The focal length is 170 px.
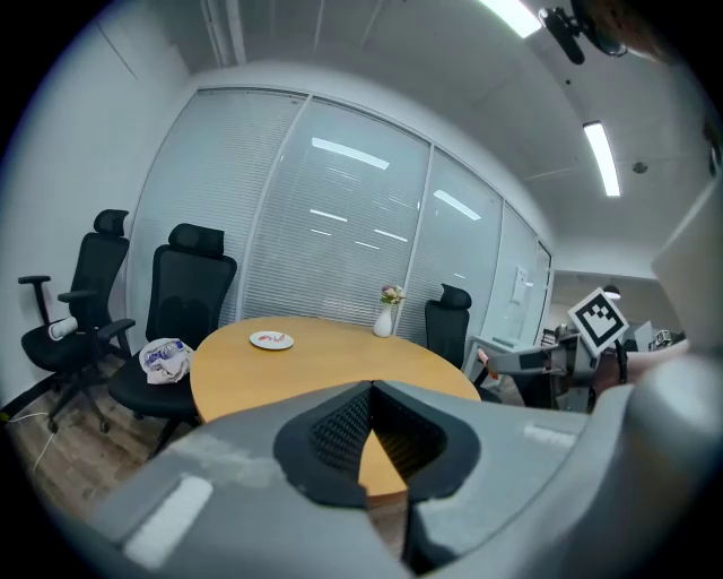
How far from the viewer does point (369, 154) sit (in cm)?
105.2

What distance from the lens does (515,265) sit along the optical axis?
1711mm

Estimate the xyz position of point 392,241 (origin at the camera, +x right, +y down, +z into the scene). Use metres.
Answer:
(0.204, -0.353, 1.176)

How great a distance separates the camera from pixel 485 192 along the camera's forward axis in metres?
1.435

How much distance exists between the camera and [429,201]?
122.5 centimetres

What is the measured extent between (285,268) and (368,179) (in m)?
0.837

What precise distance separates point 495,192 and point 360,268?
183.3 cm

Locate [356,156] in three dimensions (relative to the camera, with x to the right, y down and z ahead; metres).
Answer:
(-0.053, -0.958, 1.028)

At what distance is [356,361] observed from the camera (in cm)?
58.9

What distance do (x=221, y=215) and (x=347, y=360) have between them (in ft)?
3.705

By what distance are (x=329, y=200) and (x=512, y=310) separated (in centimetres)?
242.7

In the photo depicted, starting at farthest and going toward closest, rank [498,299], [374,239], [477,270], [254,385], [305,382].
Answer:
[498,299]
[477,270]
[374,239]
[305,382]
[254,385]

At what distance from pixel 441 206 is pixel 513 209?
4.427 ft

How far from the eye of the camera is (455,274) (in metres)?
1.379

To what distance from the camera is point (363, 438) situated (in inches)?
3.44

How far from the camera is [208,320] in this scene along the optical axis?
74.7 centimetres

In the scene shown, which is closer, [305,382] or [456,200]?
[305,382]

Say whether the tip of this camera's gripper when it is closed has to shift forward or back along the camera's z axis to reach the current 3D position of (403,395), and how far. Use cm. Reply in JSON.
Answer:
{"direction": "back", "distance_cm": 2.3}

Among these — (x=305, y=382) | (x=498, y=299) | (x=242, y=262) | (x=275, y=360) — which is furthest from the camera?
(x=498, y=299)

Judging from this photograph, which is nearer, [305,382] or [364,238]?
[305,382]

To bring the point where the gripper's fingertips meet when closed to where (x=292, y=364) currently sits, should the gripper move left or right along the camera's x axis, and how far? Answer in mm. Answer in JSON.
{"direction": "left", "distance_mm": 220}

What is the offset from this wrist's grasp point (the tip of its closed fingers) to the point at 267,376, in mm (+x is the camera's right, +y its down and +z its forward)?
(-251, 161, 260)

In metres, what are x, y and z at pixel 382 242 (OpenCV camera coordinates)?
(0.129, -0.338, 1.156)

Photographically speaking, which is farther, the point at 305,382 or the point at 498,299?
the point at 498,299

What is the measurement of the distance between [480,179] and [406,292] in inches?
59.86

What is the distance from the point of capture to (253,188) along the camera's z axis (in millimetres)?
872

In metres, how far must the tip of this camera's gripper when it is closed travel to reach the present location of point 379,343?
0.764
